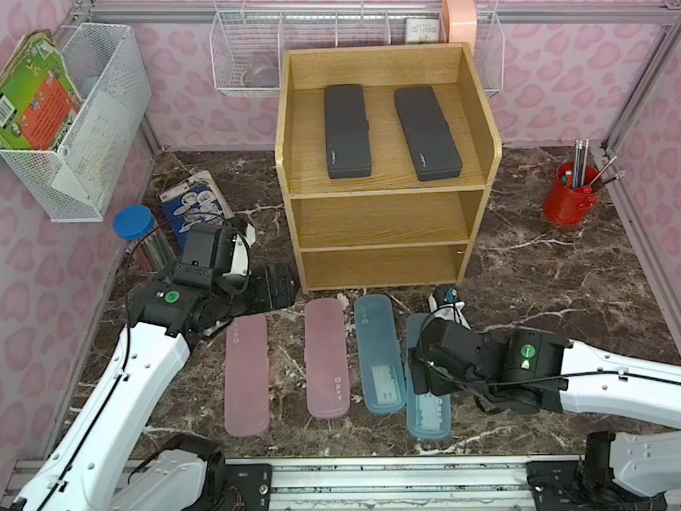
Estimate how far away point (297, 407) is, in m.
0.835
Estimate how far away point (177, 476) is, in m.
0.588
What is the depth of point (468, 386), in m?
0.619
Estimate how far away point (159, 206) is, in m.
1.106
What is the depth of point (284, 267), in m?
0.712
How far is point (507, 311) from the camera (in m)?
0.945
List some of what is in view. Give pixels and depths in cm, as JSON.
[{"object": "white mesh side basket", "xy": [75, 180], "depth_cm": 73.6}, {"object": "green red book", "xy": [32, 101], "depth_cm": 73.4}, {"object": "blue-lid pencil tube", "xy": [149, 249], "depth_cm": 87.5}, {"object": "red pen holder cup", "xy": [573, 191], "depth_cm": 102.3}]
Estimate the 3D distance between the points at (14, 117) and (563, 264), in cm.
102.2
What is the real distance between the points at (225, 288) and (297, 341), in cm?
32.1
